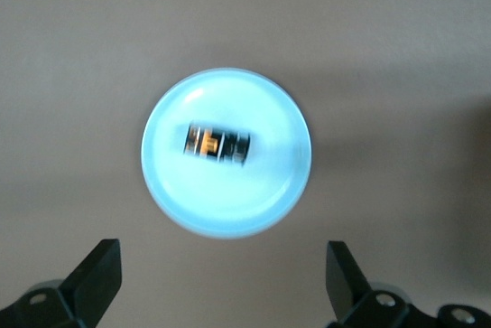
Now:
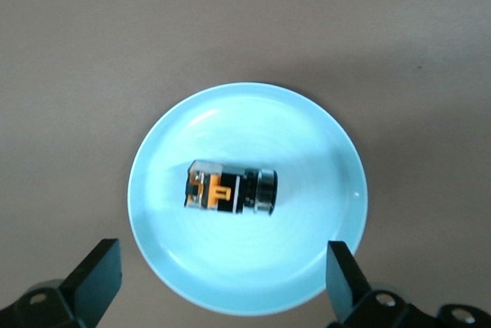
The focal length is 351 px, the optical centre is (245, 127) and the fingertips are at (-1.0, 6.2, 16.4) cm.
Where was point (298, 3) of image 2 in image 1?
[280, 18]
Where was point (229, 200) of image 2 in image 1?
[215, 152]
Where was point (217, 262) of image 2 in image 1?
[202, 197]
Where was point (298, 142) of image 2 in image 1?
[267, 116]
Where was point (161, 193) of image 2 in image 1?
[166, 143]
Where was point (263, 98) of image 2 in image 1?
[246, 82]
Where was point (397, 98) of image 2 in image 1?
[341, 95]
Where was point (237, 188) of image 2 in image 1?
[221, 144]
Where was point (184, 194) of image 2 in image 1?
[184, 145]
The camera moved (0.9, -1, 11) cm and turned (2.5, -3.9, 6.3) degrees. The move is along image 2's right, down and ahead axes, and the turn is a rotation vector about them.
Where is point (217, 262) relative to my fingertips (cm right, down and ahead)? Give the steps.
Same point in image 1: (202, 197)
Lens distortion: small
Corrected for the turn = (202, 197) rotated by (-2.5, 3.9, -6.3) degrees = (235, 216)
Parallax in y = 216 - 262 = -46 px
Pixels from centre = 216 - 127 = 89 px
Depth = (focal length * move down - pixels from centre * move ahead) / parallax = (351 * (-1) - 89 * 11) / (-46) = (-351 - 979) / (-46) = -1330 / (-46) = 28.9 cm
Right of the camera = (x - centre x) * depth / focal length = (217 - 245) * 28.9 / 351 = -2.3 cm
Down from the camera = (y - centre y) * depth / focal length = (262 - 127) * 28.9 / 351 = 11.1 cm
Offset = (right, down, depth) - fingertips = (-2.3, 11.1, 28.9) - (-1.0, 6.2, 16.4) = (-1.3, 4.9, 12.5) cm
Would the fingertips close on that exact spot? no
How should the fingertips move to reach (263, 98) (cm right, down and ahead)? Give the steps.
Same point in image 1: (246, 82)
Lens distortion: small
Corrected for the turn = (246, 82) rotated by (-2.5, 3.9, -6.3) degrees = (266, 96)
Parallax in x = 266 - 263 = 3 px, too small to triangulate
Depth ~ 26.6 cm
Right of the camera = (x - centre x) * depth / focal length = (263 - 245) * 26.6 / 351 = 1.4 cm
Down from the camera = (y - centre y) * depth / focal length = (98 - 127) * 26.6 / 351 = -2.2 cm
Offset = (right, down, depth) - fingertips = (1.4, -2.2, 26.6) - (-1.0, 6.2, 16.4) = (2.4, -8.4, 10.2) cm
Would the fingertips close on that exact spot? no
